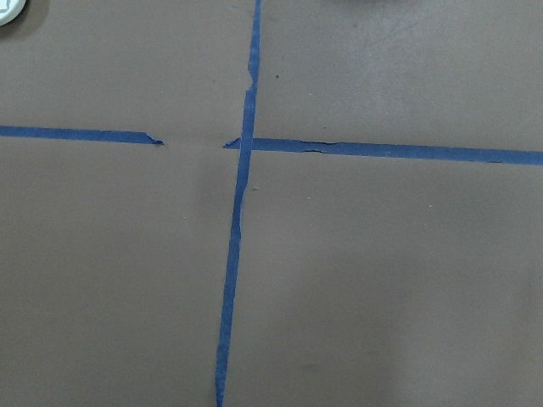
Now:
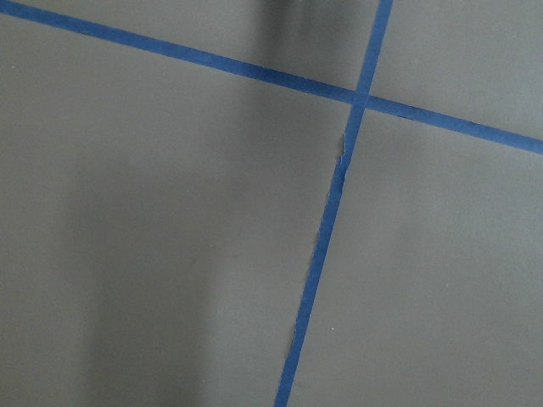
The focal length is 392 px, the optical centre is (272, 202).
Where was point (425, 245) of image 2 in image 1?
out of view
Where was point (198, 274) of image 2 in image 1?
out of view
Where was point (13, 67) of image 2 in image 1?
[431, 205]
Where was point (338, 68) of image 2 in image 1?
out of view
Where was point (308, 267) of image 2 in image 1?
out of view
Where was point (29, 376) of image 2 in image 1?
out of view
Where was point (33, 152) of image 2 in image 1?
[464, 285]
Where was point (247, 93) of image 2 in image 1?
out of view
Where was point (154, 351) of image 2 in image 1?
out of view
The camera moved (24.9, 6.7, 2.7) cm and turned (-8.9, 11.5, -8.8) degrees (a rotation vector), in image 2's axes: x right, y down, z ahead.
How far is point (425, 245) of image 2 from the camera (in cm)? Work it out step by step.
In image 1: out of view, so can't triangulate
Depth ≈ 30.6 cm
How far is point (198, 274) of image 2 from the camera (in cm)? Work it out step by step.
In image 1: out of view, so can't triangulate
Depth ≈ 30.0 cm
